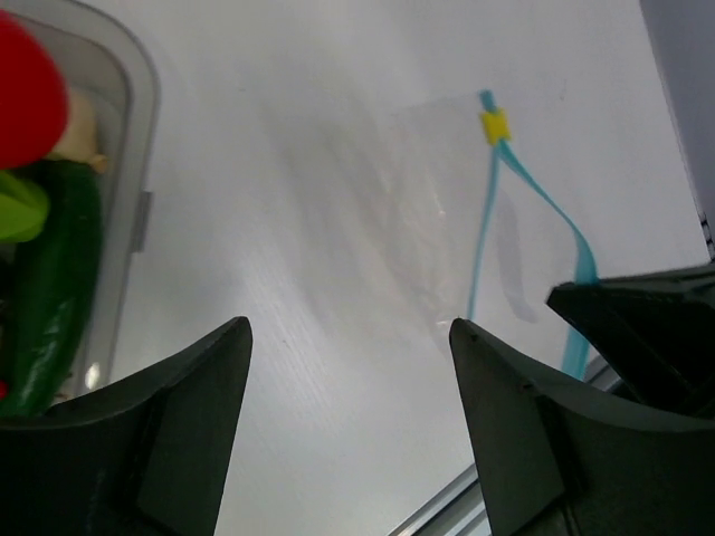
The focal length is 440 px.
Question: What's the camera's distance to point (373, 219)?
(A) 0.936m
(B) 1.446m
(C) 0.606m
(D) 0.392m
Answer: D

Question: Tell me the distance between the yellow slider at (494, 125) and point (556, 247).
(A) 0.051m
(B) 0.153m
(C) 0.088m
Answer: B

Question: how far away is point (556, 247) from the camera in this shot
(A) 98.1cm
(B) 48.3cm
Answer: B

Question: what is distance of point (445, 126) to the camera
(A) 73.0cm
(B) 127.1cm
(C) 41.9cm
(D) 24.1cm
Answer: C

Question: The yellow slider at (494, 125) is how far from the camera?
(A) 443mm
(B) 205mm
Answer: A

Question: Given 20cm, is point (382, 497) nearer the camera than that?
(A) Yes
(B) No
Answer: B

